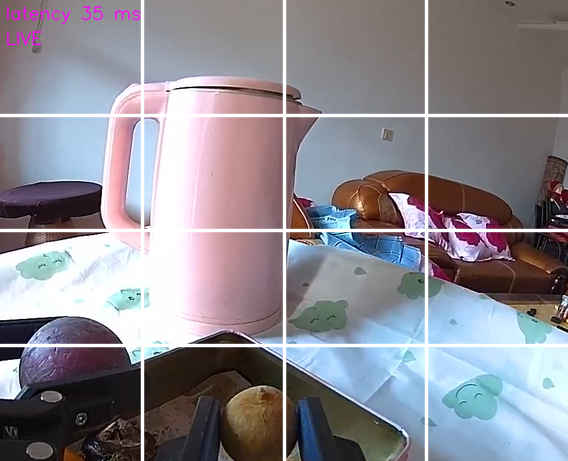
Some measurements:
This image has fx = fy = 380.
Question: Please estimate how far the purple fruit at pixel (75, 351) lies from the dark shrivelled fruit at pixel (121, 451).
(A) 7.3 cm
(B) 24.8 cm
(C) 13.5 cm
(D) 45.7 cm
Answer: A

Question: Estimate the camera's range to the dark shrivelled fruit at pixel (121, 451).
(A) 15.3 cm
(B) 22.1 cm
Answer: A

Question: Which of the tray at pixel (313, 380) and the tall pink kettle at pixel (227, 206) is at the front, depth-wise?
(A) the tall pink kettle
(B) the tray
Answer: B

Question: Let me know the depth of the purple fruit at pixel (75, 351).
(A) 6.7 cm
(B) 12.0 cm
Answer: B

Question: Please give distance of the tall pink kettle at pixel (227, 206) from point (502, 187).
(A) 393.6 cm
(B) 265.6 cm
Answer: A

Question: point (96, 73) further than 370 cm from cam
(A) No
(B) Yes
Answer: A

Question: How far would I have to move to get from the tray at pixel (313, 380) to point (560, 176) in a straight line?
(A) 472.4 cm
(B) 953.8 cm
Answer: A

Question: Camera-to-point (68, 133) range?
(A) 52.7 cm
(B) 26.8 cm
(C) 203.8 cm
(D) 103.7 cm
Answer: C

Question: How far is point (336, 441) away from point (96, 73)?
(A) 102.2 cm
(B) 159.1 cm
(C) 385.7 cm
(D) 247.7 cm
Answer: D

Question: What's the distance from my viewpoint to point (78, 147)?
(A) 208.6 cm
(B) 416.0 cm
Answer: A

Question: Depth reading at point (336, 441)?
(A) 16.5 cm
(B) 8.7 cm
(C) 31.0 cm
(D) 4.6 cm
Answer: B

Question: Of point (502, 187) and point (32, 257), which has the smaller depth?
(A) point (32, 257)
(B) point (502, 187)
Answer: A

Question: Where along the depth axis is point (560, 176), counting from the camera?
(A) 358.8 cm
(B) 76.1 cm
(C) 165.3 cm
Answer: A

